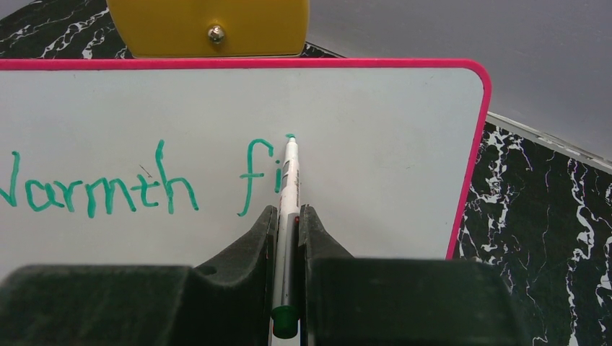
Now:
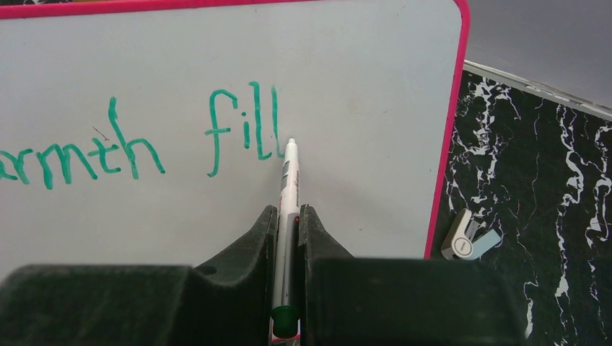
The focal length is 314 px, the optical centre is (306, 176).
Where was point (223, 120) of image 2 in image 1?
[258, 166]
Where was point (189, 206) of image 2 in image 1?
[216, 242]
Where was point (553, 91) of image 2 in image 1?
[565, 144]
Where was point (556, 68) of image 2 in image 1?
[568, 123]
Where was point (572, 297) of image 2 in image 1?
out of view
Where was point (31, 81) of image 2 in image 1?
[92, 122]
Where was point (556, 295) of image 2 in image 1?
out of view
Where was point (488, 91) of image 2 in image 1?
[501, 141]
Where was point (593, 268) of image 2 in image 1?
[604, 328]
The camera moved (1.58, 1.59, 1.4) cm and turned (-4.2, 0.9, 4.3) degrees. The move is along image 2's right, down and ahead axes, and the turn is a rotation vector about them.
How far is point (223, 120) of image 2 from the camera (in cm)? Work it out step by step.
In image 1: (258, 166)
Lens distortion: small
Corrected for the turn = (258, 166) rotated by (4.2, -0.9, -4.3) degrees = (251, 147)
Parallax in x = 251 − 223 = 28 px
Pixels from centre = 251 − 306 = -55 px
Depth = (focal length × move right − pixels from centre × move ahead) ÷ parallax = (314 × 1.58 − (-55) × 1.4) ÷ 28 = (496.12 − (-77)) ÷ 28 = 573.12 ÷ 28 = 20.5 cm
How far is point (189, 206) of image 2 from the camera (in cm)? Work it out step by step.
In image 1: (216, 242)
Lens distortion: small
Corrected for the turn = (216, 242) rotated by (4.2, -0.9, -4.3) degrees = (216, 225)
Parallax in x = 216 − 189 = 27 px
Pixels from centre = 216 − 306 = -90 px
Depth = (focal length × move right − pixels from centre × move ahead) ÷ parallax = (314 × 1.58 − (-90) × 1.4) ÷ 27 = (496.12 − (-126)) ÷ 27 = 622.12 ÷ 27 = 23.0 cm
